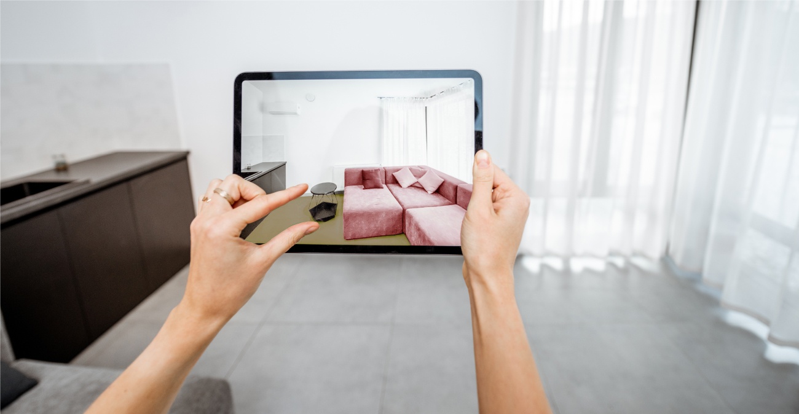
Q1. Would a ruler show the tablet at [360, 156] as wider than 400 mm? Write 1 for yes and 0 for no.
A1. 0

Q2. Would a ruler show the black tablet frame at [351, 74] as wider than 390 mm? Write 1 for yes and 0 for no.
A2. 0

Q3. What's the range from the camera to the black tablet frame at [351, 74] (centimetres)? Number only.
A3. 43.2

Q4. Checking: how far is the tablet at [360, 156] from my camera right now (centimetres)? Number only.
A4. 44.3

